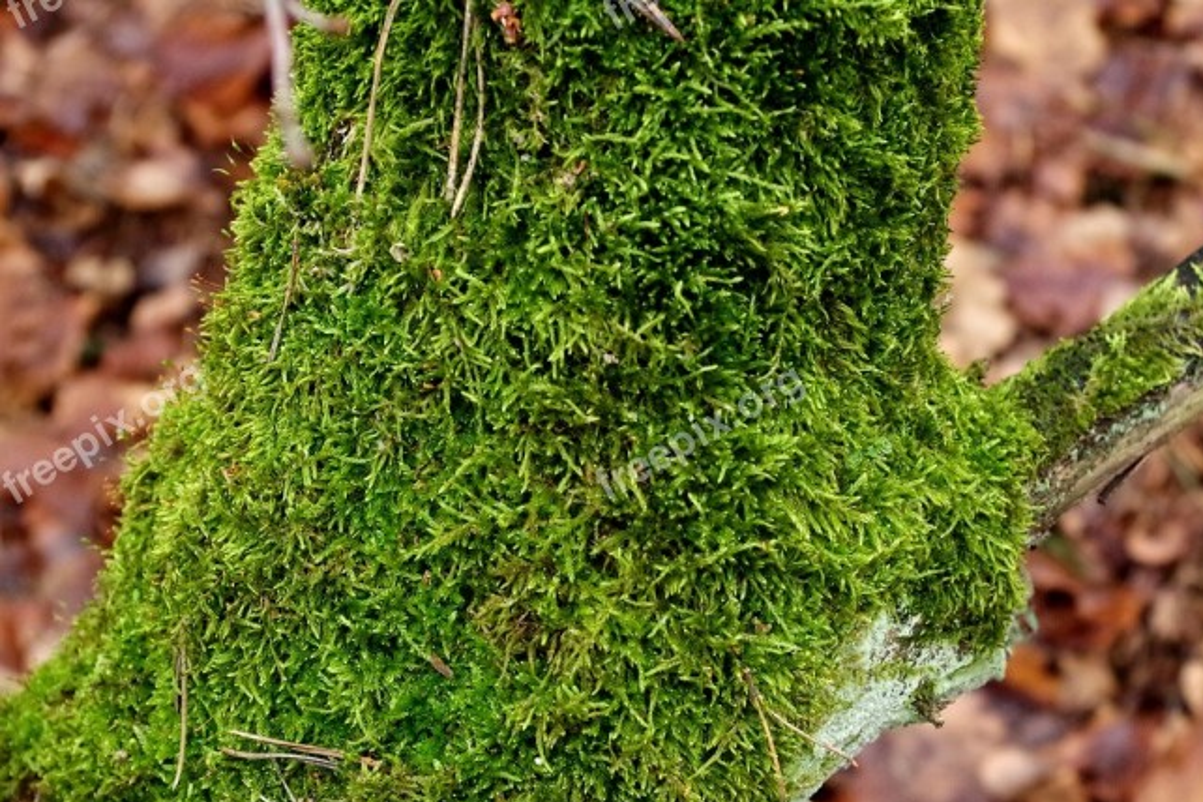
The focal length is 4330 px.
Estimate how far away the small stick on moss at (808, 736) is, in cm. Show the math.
Edges: (741, 670), (855, 767)
Real size ≈ 3.9 cm
Apparent size = √((855 - 741)² + (767 - 670)²) = 150 px
Depth = focal length · real size / apparent size = 4330 · 3.9 / 150 = 112.6 cm
